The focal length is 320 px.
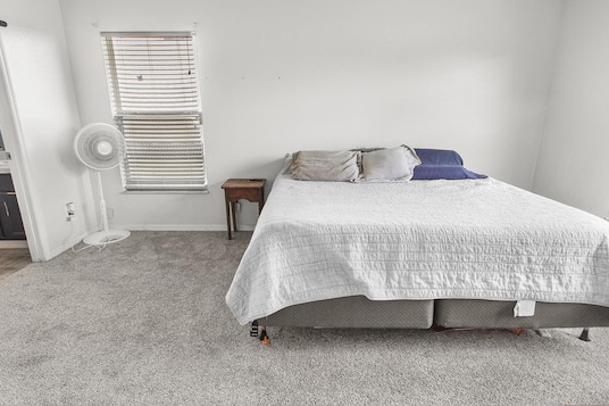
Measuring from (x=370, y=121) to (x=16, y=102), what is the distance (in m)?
3.02

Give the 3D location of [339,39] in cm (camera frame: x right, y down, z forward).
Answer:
(34, -158, 305)

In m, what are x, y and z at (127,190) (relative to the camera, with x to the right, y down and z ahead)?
(-1.91, -0.14, 3.47)

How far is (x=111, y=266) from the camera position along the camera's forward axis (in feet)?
8.84

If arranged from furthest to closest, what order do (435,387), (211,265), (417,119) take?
(417,119), (211,265), (435,387)

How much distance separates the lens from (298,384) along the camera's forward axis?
1493mm

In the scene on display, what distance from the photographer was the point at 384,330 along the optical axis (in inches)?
73.5

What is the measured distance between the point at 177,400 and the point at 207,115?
2575 mm

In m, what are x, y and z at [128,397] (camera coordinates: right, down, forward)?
(-0.78, 0.86, 1.43)

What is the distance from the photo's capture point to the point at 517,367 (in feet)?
5.17

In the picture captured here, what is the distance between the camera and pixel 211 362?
1639mm

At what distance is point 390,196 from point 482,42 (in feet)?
6.54

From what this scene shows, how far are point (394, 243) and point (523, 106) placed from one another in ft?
8.48

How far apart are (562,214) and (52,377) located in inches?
109

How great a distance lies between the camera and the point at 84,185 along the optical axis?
132 inches

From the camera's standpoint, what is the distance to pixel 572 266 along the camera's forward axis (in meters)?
1.57

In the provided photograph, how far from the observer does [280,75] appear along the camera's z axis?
10.3 feet

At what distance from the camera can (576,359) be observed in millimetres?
1619

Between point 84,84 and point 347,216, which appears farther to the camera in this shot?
point 84,84

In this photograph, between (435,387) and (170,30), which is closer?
(435,387)

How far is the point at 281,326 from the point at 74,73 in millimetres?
3220

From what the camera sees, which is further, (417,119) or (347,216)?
(417,119)

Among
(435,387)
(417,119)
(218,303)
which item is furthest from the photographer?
(417,119)
